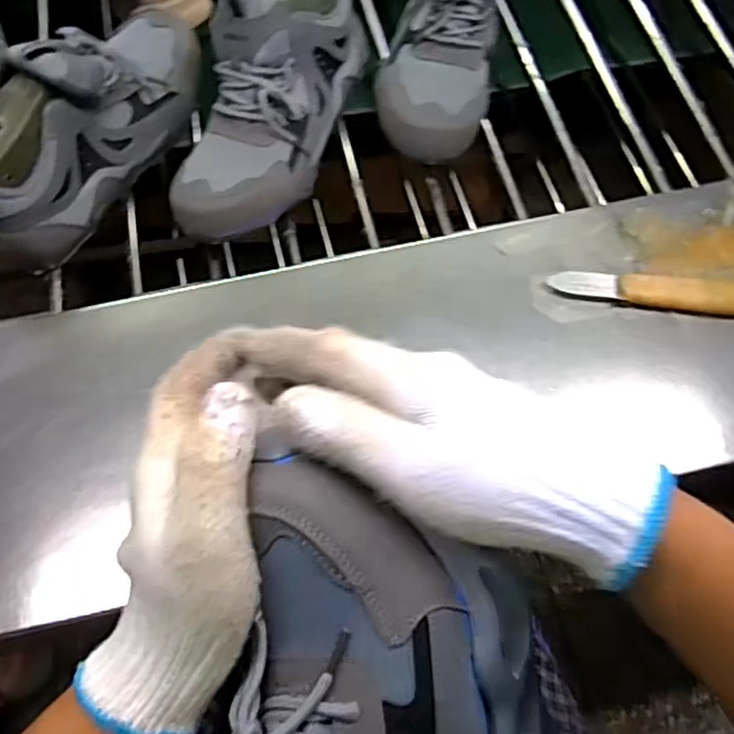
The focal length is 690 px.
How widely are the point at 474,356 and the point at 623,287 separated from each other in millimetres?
135

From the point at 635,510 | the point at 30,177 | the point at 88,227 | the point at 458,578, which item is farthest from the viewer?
the point at 88,227

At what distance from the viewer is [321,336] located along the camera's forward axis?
1.022 feet

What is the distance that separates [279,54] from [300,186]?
0.352 ft

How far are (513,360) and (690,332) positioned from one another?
0.477 feet

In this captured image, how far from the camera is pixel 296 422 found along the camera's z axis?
276 millimetres

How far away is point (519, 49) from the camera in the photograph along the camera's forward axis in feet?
2.422

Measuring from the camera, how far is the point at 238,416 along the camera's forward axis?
27.5 cm

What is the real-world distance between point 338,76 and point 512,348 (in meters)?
0.302

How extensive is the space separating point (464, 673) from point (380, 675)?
0.130 ft

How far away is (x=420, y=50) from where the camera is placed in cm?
63.8

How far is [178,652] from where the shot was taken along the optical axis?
27.2cm

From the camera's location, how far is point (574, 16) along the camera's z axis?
756mm

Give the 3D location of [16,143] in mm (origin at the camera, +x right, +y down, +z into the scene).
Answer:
(-270, -172, 513)

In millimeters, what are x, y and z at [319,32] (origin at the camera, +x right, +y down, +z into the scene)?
(-42, -291, 599)

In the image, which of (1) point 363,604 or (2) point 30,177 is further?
(2) point 30,177

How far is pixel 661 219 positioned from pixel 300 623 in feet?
1.546

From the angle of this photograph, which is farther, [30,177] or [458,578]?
[30,177]

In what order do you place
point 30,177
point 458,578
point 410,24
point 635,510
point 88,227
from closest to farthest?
point 635,510 → point 458,578 → point 30,177 → point 88,227 → point 410,24

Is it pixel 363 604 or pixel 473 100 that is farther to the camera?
pixel 473 100

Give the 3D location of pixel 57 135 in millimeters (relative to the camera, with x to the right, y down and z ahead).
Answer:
(-248, -185, 537)

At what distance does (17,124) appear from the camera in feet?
1.689

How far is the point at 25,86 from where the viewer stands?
0.520m
